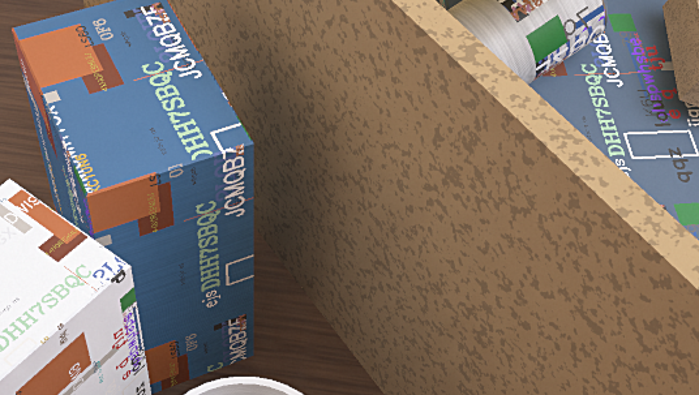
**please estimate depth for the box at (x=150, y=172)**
about 37.5 cm

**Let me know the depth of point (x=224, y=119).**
about 39.6 cm

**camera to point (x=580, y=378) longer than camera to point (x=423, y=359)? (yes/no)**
no

